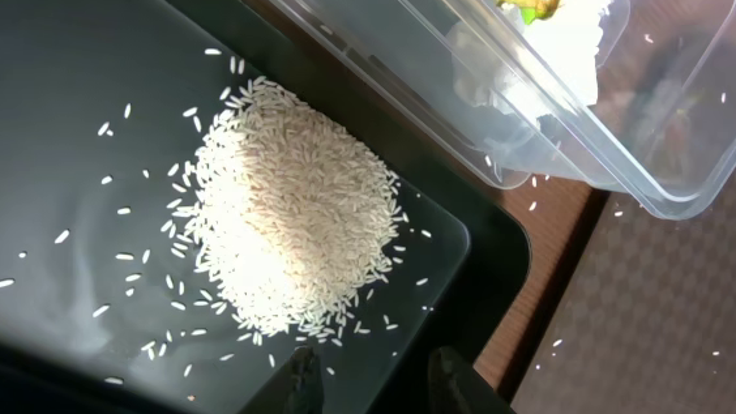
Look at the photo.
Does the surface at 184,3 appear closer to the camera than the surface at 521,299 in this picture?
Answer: Yes
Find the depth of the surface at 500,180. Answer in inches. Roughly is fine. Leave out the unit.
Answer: 10
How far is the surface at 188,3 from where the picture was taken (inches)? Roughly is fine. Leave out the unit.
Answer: 7
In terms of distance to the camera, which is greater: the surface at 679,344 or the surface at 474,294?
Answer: surface at 679,344
